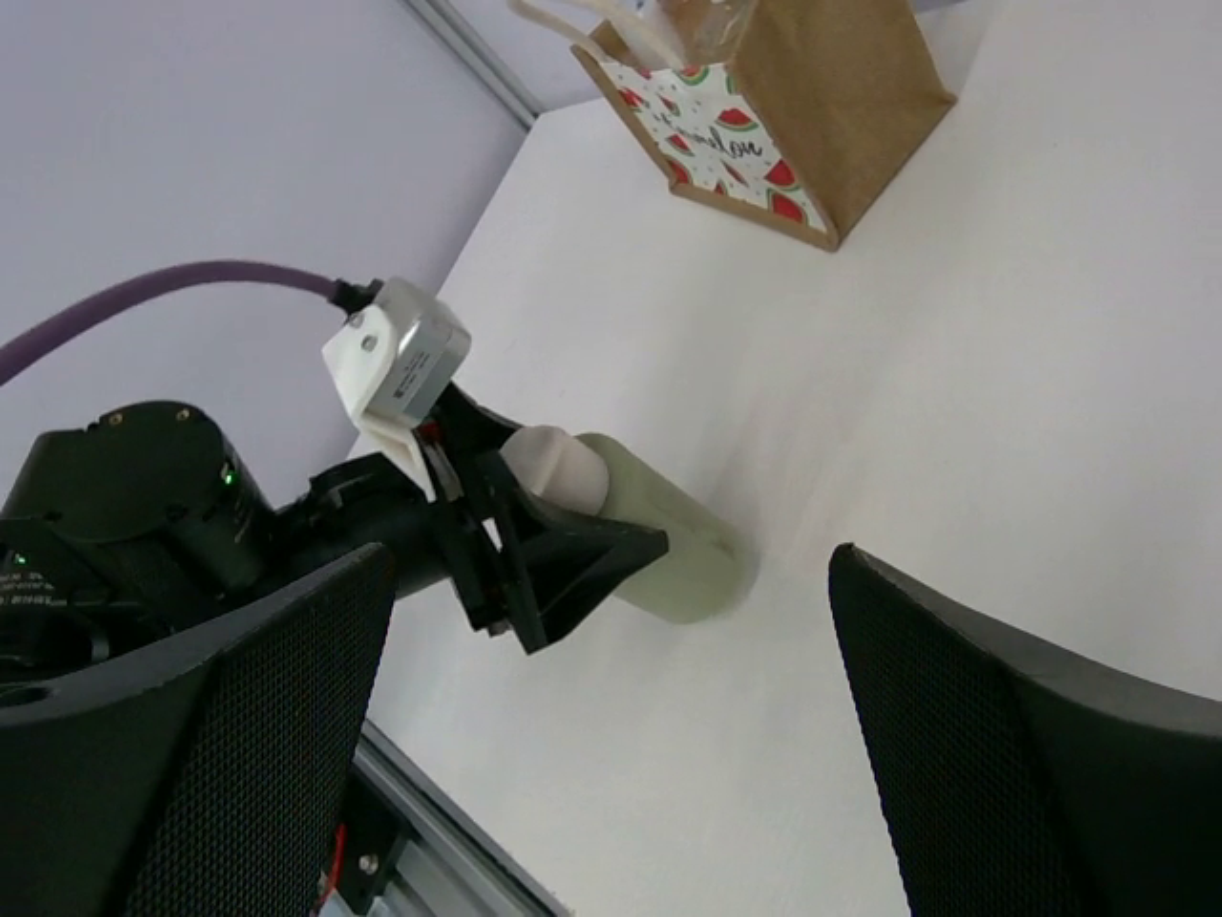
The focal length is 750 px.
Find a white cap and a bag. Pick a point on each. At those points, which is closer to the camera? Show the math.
White cap: pixel (548, 463), depth ≈ 34.1 cm
Bag: pixel (791, 132), depth ≈ 48.0 cm
Comparison: 34.1 < 48.0
Closer: white cap
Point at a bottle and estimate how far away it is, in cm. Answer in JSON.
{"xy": [587, 472], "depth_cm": 34.6}
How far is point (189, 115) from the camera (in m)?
0.721
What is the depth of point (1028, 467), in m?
0.385
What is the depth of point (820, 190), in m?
0.509
